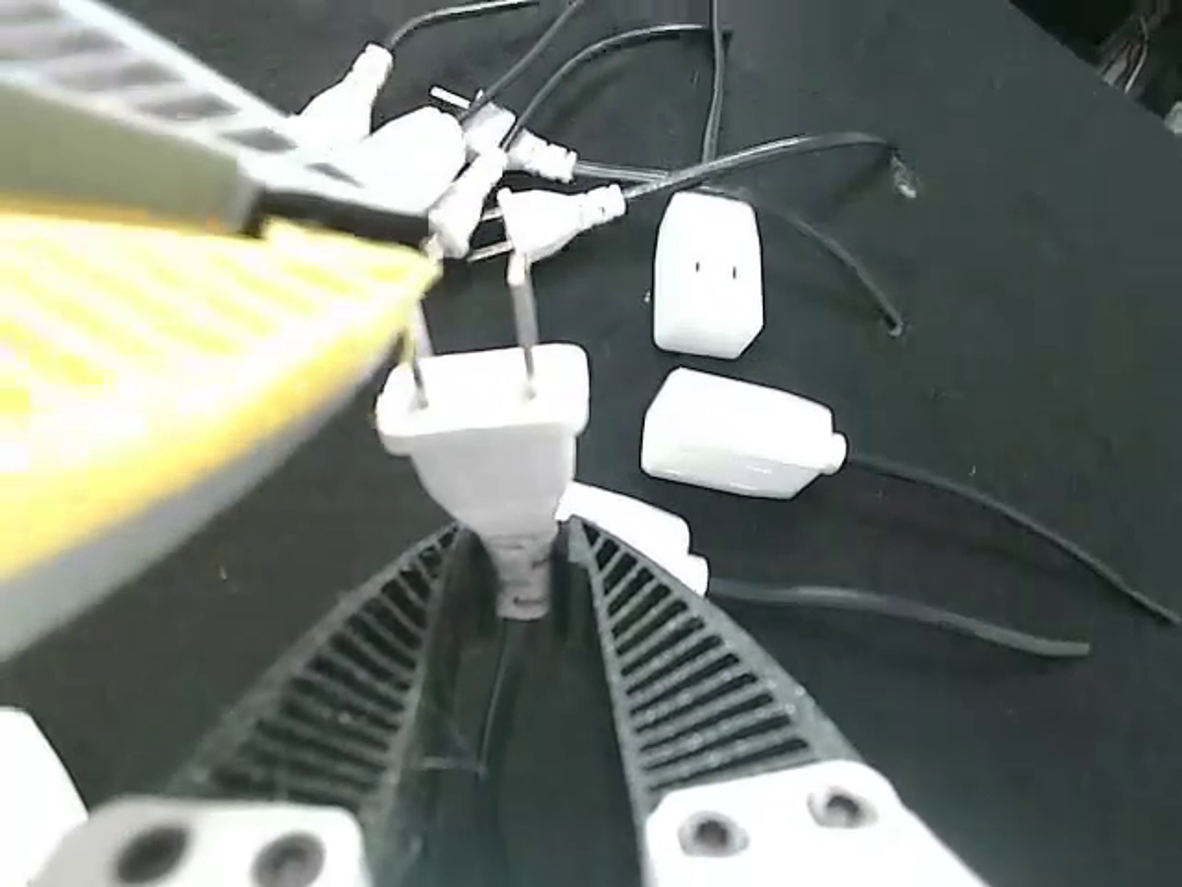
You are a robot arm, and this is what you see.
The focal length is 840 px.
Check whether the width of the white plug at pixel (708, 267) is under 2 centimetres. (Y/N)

N

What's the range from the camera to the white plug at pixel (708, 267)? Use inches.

10.1 inches

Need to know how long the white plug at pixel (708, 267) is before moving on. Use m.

0.051 metres

